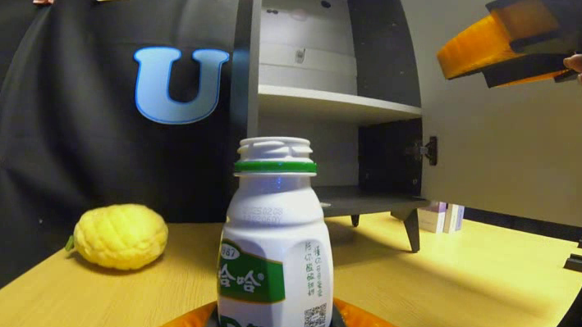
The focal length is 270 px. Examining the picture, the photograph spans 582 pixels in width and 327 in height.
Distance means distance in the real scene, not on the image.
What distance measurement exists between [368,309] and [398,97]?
501mm

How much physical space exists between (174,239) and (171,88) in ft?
1.700

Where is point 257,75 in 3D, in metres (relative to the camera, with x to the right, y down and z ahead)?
(-0.048, -0.150, 0.371)

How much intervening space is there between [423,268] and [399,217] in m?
0.130

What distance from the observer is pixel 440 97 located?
0.427m

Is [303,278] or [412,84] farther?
[412,84]

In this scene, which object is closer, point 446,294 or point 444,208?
point 446,294

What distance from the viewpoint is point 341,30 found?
760 millimetres

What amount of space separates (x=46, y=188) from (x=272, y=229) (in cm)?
91.8

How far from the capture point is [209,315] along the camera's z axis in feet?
0.371

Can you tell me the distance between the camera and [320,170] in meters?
0.687

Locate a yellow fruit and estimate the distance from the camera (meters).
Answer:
[120, 236], 0.350 meters

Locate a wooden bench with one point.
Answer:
(455, 282)

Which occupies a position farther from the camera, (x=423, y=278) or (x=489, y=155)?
(x=423, y=278)

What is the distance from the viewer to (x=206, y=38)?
30.30 inches

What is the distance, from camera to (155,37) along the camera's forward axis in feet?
2.316

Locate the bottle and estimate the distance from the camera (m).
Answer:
(275, 274), 0.098 m

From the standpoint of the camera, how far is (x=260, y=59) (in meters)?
0.671

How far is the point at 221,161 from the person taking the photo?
0.795m

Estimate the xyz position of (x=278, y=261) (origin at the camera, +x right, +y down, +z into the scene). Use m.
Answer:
(-0.005, 0.045, 0.099)
